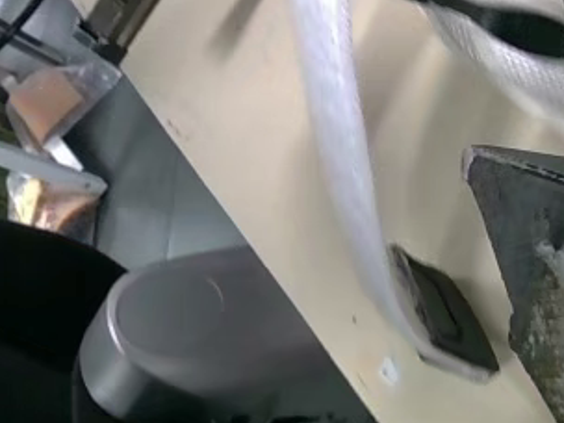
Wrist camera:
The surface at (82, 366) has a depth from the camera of 15.6 inches.
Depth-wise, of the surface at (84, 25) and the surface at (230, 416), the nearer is the surface at (84, 25).
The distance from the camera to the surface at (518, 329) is 3.8 inches.
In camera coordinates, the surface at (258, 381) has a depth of 15.4 inches.
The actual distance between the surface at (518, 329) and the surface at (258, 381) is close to 12.1 inches.
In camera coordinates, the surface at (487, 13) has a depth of 4.3 inches.
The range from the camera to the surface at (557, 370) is 3.4 inches.
